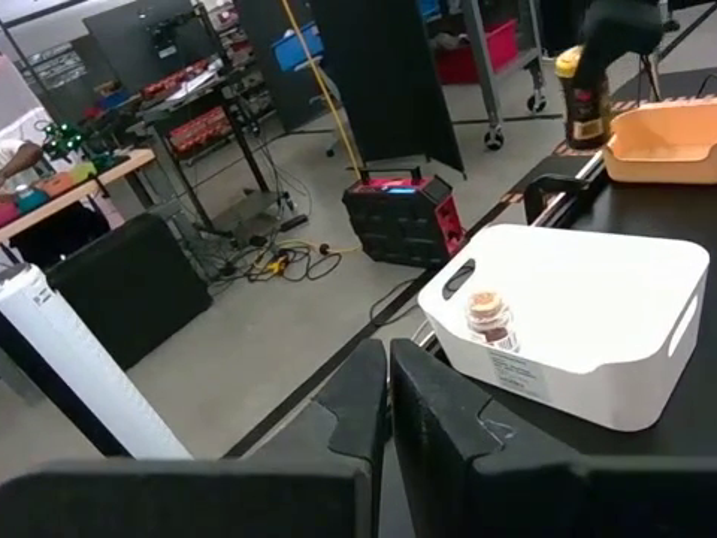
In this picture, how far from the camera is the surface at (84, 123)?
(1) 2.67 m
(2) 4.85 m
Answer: 1
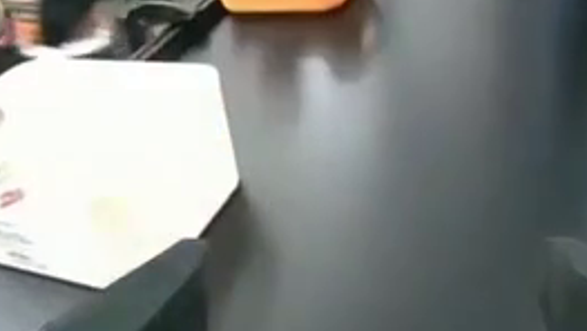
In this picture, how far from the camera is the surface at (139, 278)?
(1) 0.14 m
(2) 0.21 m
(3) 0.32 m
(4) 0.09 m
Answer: 4
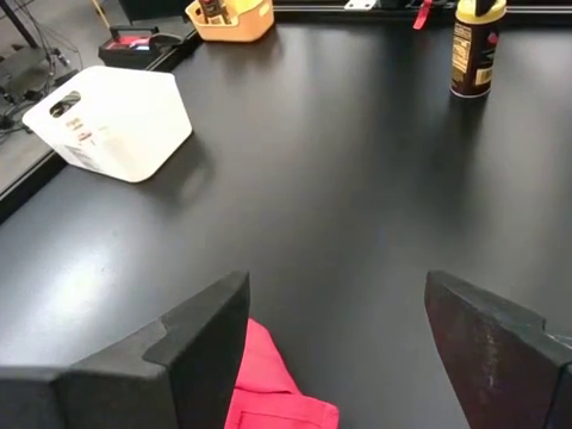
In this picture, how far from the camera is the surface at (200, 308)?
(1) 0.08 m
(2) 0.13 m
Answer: 1
